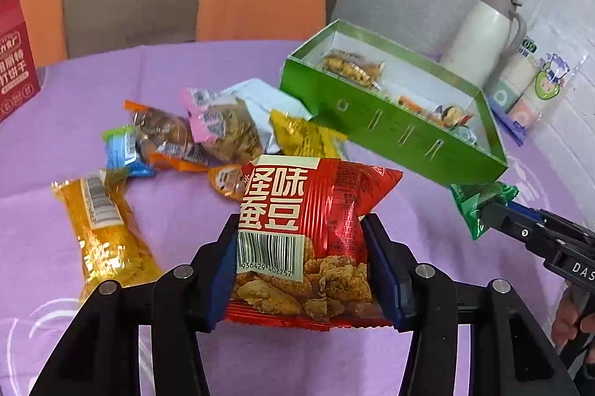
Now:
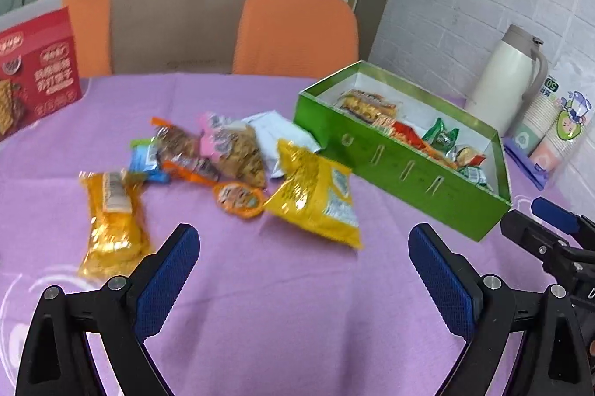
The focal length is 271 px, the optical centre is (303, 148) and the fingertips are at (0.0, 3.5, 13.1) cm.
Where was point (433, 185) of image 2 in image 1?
[433, 149]
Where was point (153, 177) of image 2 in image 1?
[136, 172]
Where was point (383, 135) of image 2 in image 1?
[380, 99]
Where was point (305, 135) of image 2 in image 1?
[295, 102]
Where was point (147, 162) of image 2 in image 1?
[126, 156]
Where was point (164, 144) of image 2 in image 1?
[143, 132]
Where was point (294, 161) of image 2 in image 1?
[293, 135]
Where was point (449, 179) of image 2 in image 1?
[448, 143]
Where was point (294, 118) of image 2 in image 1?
[281, 85]
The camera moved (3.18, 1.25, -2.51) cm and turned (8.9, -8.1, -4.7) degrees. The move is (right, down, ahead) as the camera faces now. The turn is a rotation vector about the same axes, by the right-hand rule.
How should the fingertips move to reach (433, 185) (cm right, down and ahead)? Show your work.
In image 1: (433, 149)
Lens distortion: significant, but it mostly cancels in the depth
With the camera's turn undone = (433, 149) rotated by (-8.9, 8.1, 4.7) degrees = (484, 207)
Shift in x = 484 - 433 = 51 px
Pixels from centre = 484 - 303 = 181 px
Depth = (focal length · move right - pixels from centre · move ahead) / shift = (271 · 3.18 - 181 · (-2.51)) / 51 = (861.78 - (-454.31)) / 51 = 1316.09 / 51 = 25.8 cm
Right of the camera ≈ 13.6 cm
Down from the camera ≈ 4.0 cm
Offset = (right, down, depth) - fingertips = (13.6, 4.0, 25.8) - (0.0, 3.5, 13.1) = (13.6, 0.5, 12.7) cm
If I closed now, would that point be between the fingertips? no
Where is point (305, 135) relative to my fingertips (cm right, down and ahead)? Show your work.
In image 1: (295, 102)
Lens distortion: small
With the camera's turn undone = (295, 102) rotated by (-8.9, 8.1, 4.7) degrees = (335, 145)
Shift in x = 335 - 305 = 30 px
Pixels from centre = 335 - 303 = 32 px
Depth = (focal length · move right - pixels from centre · move ahead) / shift = (271 · 3.18 - 32 · (-2.51)) / 30 = (861.78 - (-80.32)) / 30 = 942.1 / 30 = 31.4 cm
Right of the camera = (x - centre x) · depth / focal length = (305 - 303) · 31.4 / 271 = 0.2 cm
Down from the camera = (y - centre y) · depth / focal length = (135 - 148) · 31.4 / 271 = -1.5 cm
Offset = (right, down, depth) - fingertips = (0.2, -1.5, 31.4) - (0.0, 3.5, 13.1) = (0.2, -5.0, 18.3) cm
If I closed now, would that point be between the fingertips? no
